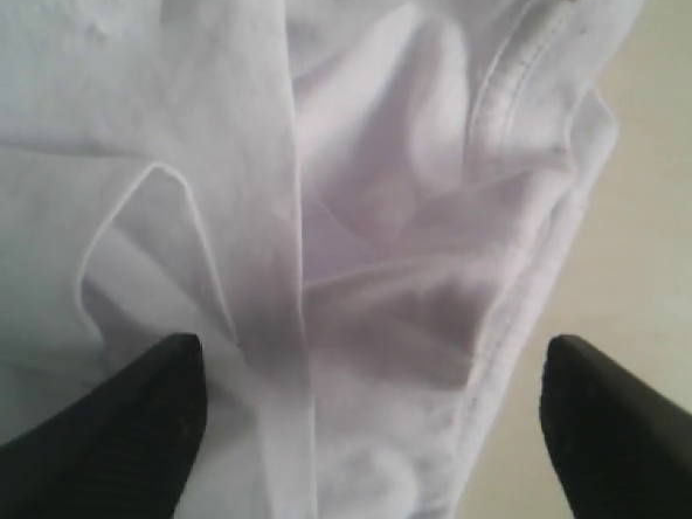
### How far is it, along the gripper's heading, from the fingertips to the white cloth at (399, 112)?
1.5 in

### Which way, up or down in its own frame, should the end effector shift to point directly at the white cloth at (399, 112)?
up

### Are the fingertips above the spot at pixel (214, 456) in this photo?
yes

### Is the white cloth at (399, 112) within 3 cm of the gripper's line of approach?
no

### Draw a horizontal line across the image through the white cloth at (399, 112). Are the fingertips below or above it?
below

